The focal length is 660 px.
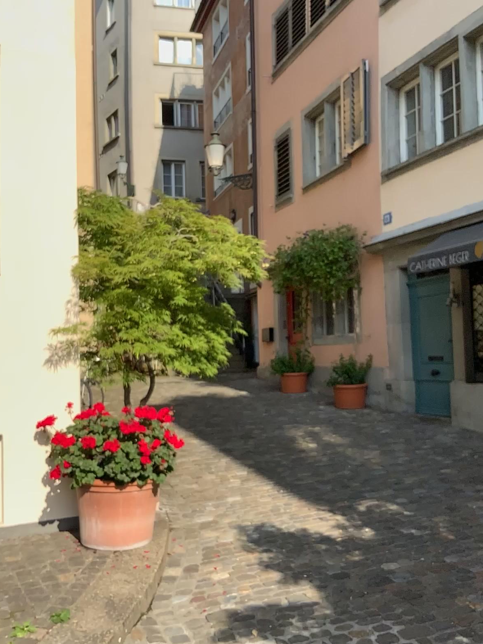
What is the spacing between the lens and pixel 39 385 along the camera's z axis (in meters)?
4.40

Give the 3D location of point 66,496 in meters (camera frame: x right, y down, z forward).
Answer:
(-1.17, 1.17, 4.44)

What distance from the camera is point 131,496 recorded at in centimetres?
397

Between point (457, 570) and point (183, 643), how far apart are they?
5.28 ft

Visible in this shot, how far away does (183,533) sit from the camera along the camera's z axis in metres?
4.46

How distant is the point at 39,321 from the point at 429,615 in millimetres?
2966

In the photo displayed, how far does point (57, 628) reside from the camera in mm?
2872

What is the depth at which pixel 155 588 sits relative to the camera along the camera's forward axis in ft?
11.5

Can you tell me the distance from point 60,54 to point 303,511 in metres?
3.67

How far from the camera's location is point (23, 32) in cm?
448

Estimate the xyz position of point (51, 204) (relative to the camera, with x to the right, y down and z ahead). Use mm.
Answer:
(-1280, -792, 4495)

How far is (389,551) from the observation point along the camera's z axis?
394 cm

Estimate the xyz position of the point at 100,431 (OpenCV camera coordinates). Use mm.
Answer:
(-860, 671, 4046)

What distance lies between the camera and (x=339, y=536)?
427 cm

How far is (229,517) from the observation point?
4.79 m
